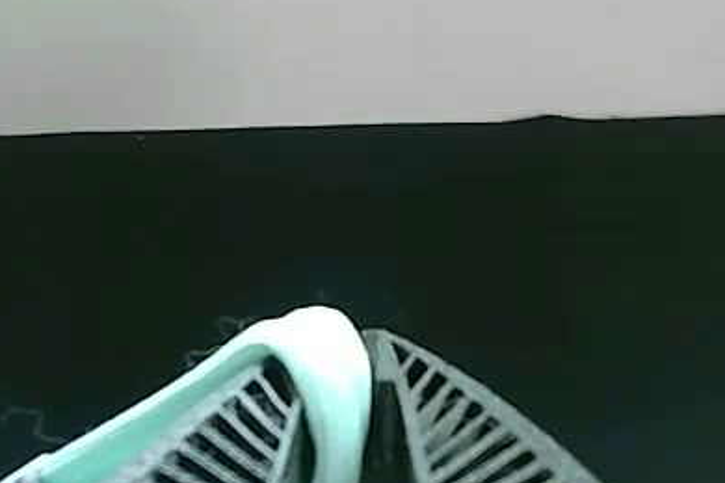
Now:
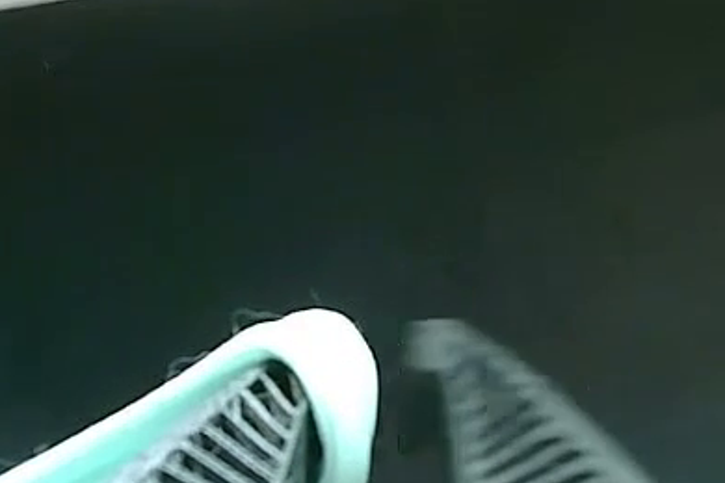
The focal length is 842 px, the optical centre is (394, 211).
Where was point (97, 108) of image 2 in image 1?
[246, 225]
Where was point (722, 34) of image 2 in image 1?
out of view
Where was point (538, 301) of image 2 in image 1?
[633, 457]
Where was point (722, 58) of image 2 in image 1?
out of view
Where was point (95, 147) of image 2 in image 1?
[239, 258]
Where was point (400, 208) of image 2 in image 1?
[508, 350]
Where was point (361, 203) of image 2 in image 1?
[472, 340]
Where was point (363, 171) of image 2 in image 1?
[476, 312]
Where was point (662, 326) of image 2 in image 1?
out of view
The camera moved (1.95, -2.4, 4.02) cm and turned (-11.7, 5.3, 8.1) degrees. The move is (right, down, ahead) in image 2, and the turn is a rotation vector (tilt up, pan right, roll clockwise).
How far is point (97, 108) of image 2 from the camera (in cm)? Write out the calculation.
Match in image 1: (246, 225)
Lens distortion: small
Corrected for the turn = (246, 225) rotated by (11.7, -5.3, -8.1) degrees = (152, 77)
Parallax in x = 152 − 97 = 55 px
Pixels from centre = 152 − 394 = -242 px
Depth = (focal length × move right − pixels from centre × move ahead) ÷ parallax = (842 × 1.95 − (-242) × 4.02) ÷ 55 = (1641.9 − (-972.84)) ÷ 55 = 2614.74 ÷ 55 = 47.5 cm
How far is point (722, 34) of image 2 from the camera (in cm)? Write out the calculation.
Match in image 1: out of view, so can't triangulate
Estimated depth ≈ 46.8 cm
